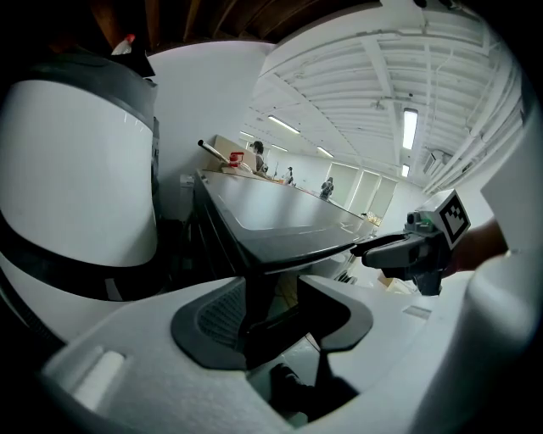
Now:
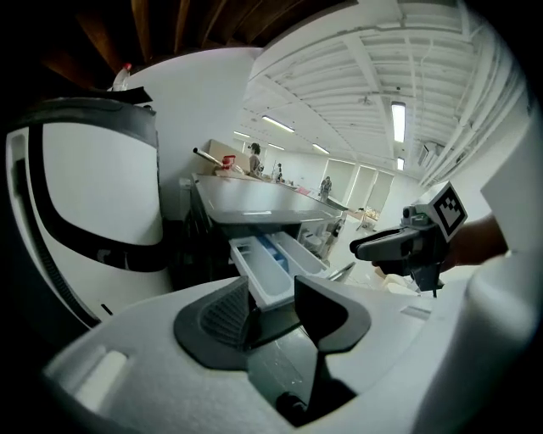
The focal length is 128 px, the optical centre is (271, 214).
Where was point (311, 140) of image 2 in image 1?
[316, 142]
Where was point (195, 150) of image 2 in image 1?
[200, 142]
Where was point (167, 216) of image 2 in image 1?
[165, 215]
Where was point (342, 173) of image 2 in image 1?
[345, 177]
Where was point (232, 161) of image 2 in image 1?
[240, 158]
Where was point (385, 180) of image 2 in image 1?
[388, 187]
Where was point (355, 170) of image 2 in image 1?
[358, 175]
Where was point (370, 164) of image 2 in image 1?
[374, 170]
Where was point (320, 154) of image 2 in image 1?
[323, 157]
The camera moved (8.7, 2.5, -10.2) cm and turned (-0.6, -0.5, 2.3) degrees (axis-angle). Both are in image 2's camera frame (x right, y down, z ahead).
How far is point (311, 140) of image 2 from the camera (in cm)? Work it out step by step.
Same point in image 1: (316, 142)
Lens distortion: too large to triangulate
Depth ≈ 481.6 cm
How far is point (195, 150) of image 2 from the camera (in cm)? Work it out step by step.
Same point in image 1: (200, 142)
Lens distortion: too large to triangulate
Depth ≈ 69.0 cm
